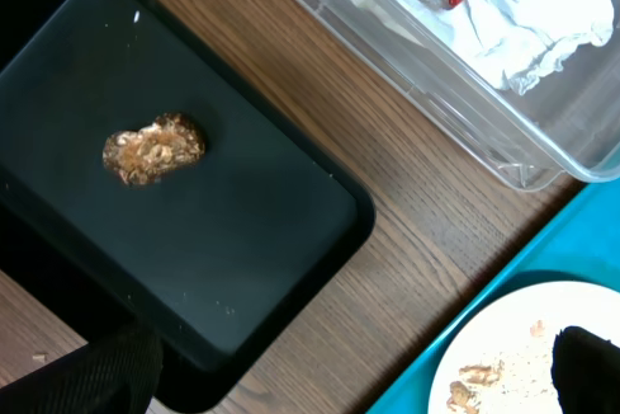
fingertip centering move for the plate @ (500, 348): 10.3 cm to the right; 15.7 cm down
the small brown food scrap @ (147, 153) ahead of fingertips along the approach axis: 18.0 cm
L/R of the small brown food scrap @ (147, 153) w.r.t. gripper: Left
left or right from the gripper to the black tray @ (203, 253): Left
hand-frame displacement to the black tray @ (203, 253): 11.0 cm to the left; 9.3 cm down; 17.5 cm forward
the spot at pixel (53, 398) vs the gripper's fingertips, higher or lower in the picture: Lower
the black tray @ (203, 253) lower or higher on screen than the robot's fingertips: Higher
